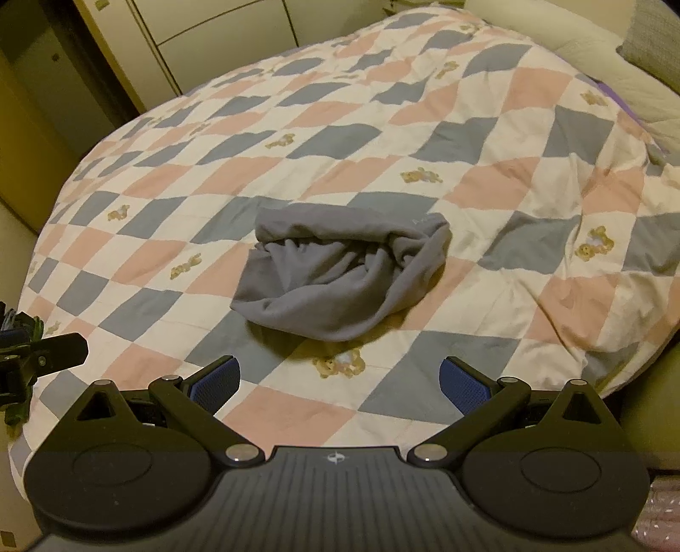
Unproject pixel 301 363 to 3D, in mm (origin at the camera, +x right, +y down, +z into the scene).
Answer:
(-53, 98, 421)

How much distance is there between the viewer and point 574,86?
1.378 ft

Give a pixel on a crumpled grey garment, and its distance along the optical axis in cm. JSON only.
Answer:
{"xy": [340, 276], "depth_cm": 43.9}

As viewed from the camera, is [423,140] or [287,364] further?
[423,140]

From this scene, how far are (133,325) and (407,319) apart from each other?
19.56 inches

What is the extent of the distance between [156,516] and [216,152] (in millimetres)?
848

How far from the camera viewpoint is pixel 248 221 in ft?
1.925

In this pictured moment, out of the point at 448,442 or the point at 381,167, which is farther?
the point at 381,167

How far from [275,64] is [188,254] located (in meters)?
0.878

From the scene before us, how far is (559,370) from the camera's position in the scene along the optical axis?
349mm

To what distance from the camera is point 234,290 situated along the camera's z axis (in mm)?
497

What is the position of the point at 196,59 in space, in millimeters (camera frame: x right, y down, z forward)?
(-921, -1487, 1491)

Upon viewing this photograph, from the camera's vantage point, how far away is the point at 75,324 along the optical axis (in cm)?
56.0

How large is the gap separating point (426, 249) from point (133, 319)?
1.772 feet

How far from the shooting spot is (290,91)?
2.708 feet

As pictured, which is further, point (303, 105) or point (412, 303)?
point (303, 105)

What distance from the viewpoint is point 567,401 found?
6.9 centimetres

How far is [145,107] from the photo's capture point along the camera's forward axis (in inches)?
64.51
